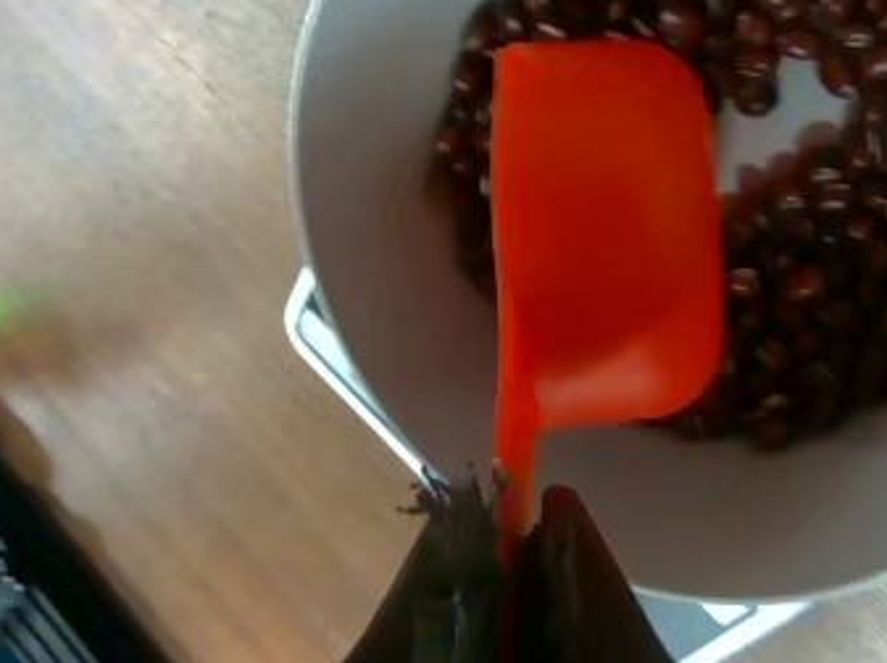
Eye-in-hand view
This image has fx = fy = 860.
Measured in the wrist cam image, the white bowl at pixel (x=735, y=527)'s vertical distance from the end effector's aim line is 33 mm down.
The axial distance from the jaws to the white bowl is 33 mm.
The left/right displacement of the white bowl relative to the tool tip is 34 mm to the right.
